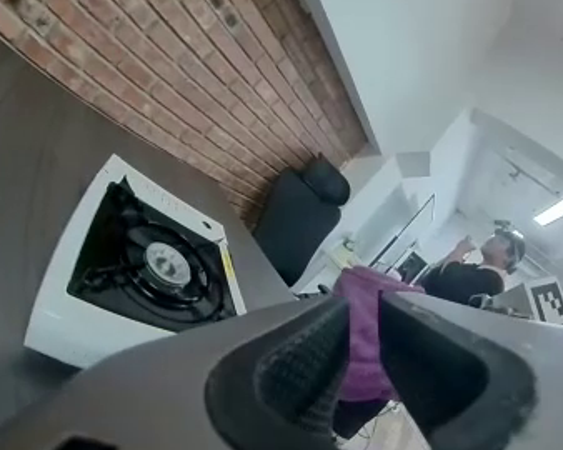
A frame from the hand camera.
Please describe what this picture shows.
A tilted wrist-camera view shows two dark gripper fingers holding a purple cloth, with a white and black portable stove on a dark surface, a brick wall, a black chair and a person in a bright room in the background.
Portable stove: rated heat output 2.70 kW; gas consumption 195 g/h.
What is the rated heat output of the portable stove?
The rated heat output of the portable stove is 2.70 kW.
I want to know how far the purple cloth at (365, 332) is from the camera. Give it in centimetres.
18.1
Guess how far the spot at pixel (215, 302) is from the lens. Give it in centimetres.
36.7
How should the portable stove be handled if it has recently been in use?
Let it cool, then lift by the outer casing.
